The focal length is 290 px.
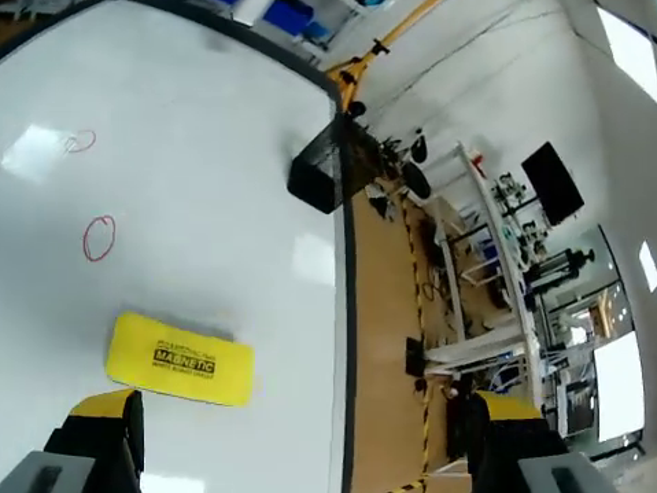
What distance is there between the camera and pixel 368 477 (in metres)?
1.096

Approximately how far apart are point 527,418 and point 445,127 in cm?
310.2

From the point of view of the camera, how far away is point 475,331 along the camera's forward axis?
8.385ft

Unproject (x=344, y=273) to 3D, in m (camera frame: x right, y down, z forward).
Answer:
(0.021, 0.034, 0.364)

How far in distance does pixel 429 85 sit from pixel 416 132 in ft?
1.789

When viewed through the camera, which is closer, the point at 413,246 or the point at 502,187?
the point at 413,246

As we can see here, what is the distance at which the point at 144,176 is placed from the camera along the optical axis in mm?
235

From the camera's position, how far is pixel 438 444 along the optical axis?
5.040 ft

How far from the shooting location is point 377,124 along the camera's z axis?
2.654 m

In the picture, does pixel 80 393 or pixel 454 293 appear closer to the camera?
pixel 80 393

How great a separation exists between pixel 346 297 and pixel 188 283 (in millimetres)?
192

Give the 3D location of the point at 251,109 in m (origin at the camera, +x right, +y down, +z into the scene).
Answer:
(-0.112, -0.211, 0.394)

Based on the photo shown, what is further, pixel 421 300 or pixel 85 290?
pixel 421 300

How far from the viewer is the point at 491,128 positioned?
257.7 centimetres

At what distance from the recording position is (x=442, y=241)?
7.845 ft

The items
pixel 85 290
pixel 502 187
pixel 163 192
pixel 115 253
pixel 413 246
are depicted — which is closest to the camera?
pixel 85 290

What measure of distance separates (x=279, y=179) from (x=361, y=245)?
4.893 feet

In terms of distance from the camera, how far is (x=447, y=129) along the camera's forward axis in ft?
8.717

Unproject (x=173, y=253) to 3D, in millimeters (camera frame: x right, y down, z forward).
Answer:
(-134, 4, 226)

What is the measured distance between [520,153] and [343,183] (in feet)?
11.540

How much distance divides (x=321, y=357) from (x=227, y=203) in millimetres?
188

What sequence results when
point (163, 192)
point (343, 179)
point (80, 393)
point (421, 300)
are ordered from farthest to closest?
point (421, 300) → point (343, 179) → point (163, 192) → point (80, 393)

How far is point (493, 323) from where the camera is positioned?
3.000m
